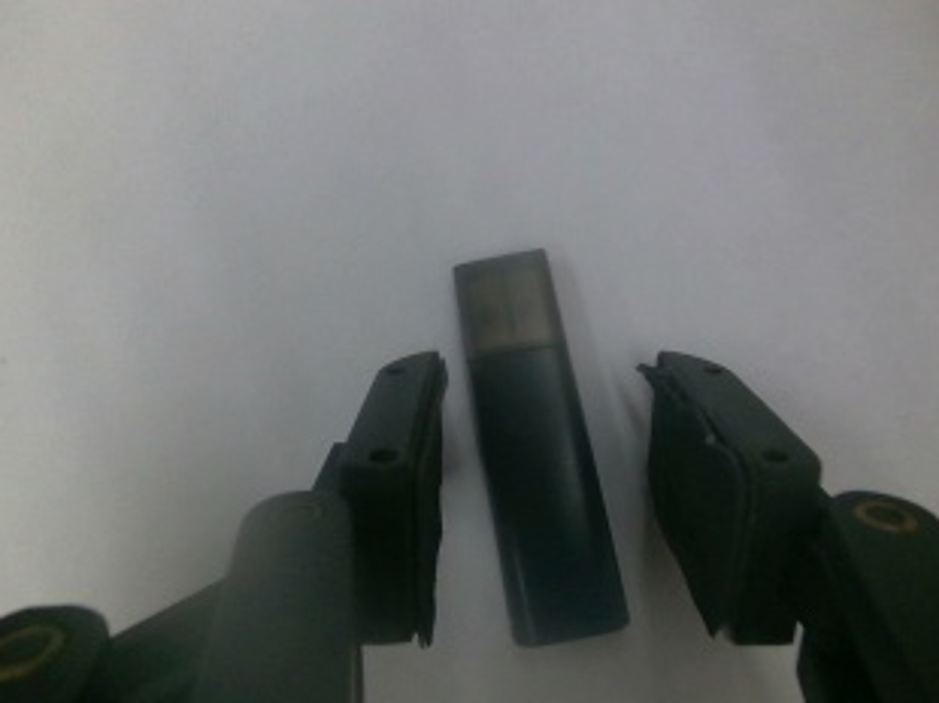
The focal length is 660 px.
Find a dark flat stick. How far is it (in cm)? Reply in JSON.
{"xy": [537, 456], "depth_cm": 10.4}
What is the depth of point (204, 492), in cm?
11.6
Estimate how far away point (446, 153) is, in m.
0.118
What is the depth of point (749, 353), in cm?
11.1
